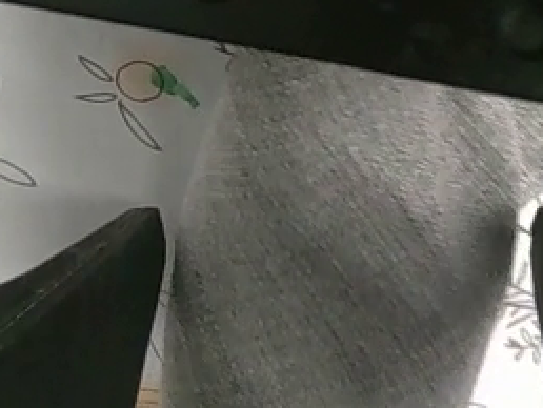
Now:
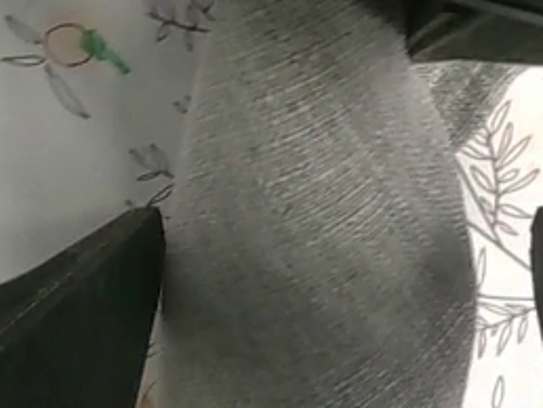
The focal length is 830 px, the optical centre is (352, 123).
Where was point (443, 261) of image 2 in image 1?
moved
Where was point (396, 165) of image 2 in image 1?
moved
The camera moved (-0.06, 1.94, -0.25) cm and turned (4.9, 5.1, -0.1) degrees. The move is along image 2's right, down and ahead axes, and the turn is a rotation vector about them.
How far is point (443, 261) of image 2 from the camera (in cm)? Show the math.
Match in image 1: it moved, so can't triangulate
Depth ≈ 14.3 cm
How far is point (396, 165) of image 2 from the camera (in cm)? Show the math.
Match in image 1: it moved, so can't triangulate
Depth ≈ 13.8 cm
